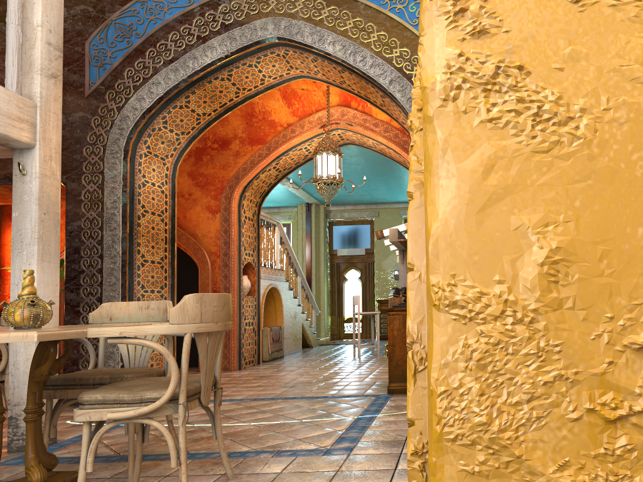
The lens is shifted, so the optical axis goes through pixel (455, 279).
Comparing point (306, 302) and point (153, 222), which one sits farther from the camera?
point (306, 302)

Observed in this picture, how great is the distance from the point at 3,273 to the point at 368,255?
9.66 meters

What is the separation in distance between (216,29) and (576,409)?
7479 mm

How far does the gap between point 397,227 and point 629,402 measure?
1048 cm

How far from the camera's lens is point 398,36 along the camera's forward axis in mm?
6562

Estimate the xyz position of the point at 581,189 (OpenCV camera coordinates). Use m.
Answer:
(0.15, -0.10, 0.61)

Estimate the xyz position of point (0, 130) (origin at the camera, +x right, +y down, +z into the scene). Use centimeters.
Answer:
(-343, -113, 405)

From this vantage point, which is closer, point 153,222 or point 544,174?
point 544,174

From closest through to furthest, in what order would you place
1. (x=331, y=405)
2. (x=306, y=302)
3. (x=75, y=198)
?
(x=331, y=405) < (x=75, y=198) < (x=306, y=302)

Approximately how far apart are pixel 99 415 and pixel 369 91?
5416 mm

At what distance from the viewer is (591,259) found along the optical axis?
60cm

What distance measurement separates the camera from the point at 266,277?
11141mm

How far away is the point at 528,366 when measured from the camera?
1.95 ft

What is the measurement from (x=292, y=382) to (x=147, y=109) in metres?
4.07

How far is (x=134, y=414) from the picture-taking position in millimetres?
2728

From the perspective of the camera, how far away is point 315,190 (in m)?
15.3

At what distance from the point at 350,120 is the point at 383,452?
285 inches

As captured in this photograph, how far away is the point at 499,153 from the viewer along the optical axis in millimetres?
608

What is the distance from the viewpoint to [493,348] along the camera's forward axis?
60 cm

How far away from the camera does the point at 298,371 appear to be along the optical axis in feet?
30.1

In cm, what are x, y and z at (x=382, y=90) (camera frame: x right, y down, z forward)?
(-87, -233, 658)

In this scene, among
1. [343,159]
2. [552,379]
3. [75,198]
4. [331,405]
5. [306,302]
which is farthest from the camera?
[306,302]
